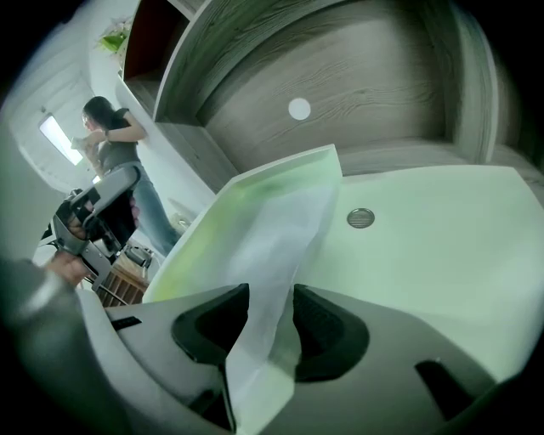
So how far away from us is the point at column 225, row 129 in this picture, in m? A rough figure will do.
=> 0.34 metres
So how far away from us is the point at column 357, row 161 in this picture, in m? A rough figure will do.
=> 0.21 metres
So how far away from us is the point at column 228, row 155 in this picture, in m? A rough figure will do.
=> 0.43 metres
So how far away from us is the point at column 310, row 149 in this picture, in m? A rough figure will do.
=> 0.30 metres
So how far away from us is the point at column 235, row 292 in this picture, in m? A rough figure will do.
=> 0.09 metres
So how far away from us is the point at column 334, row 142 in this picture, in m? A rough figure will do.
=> 0.26 metres
